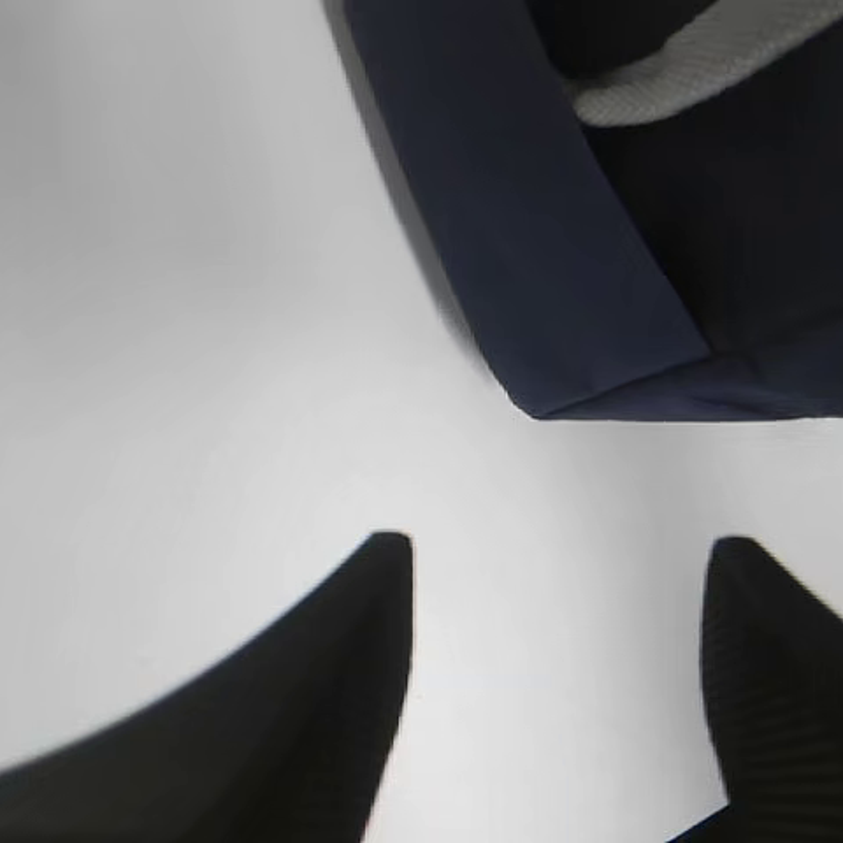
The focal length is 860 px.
**Is the robot's tool lined up with the bag near (763, 211), allowing 30mm of error? (yes/no)**
no

**The bag near (763, 211) — depth? No need to be exact. Tell me briefly.**
Somewhere near 192mm.

